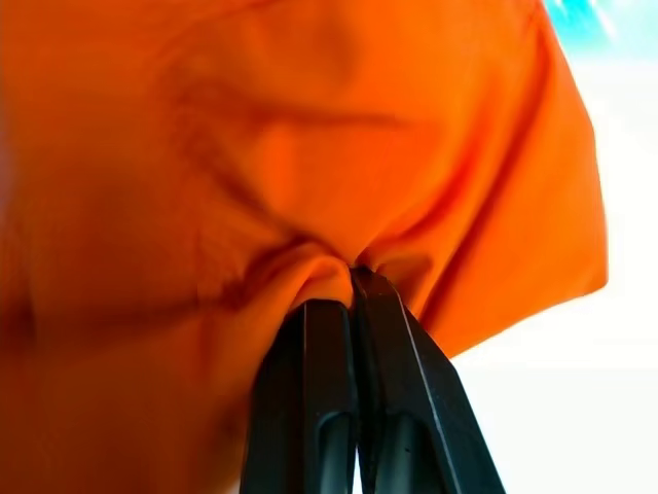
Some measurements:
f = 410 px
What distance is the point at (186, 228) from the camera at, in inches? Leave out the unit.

2.9

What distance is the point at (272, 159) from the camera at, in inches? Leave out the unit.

2.9

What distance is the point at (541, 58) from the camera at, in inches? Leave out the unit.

3.9

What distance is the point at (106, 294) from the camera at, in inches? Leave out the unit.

2.8

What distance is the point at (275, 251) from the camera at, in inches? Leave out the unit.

3.0

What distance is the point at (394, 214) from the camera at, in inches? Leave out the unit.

3.3

